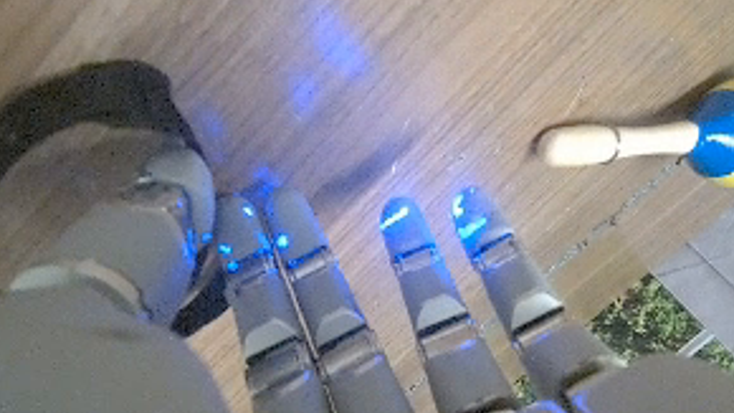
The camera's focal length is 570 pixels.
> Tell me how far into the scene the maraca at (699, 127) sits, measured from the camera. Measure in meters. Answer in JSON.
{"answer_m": 0.307}
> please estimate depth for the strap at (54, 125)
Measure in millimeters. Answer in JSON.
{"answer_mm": 132}
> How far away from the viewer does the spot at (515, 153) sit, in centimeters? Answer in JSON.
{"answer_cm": 26.3}
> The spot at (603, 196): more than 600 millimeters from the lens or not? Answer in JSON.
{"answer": false}
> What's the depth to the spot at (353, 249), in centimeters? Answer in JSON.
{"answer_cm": 24.2}
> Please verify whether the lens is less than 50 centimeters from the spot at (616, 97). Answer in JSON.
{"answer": true}
